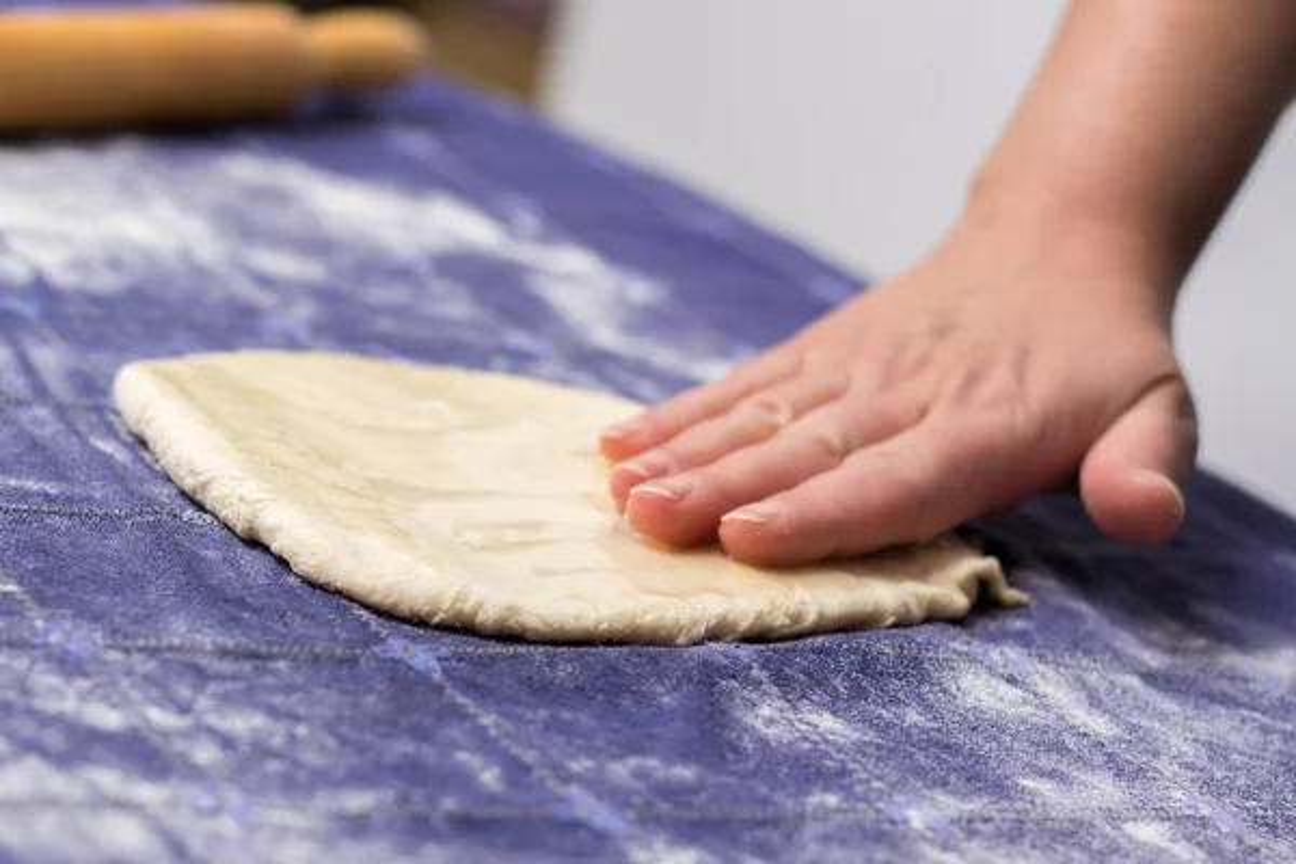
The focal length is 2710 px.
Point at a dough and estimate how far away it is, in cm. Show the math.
Location: (484, 508)
Endpoints: (122, 405), (1022, 599)
Size in the image = √((1022 - 122)² + (599 - 405)²) = 921 px
Actual size ≈ 25.0 cm
Depth = focal length × actual size / size in the image = 2710 × 25.0 / 921 = 73.6 cm
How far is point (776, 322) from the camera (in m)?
1.010
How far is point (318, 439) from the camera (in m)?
0.754
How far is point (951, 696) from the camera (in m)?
0.713
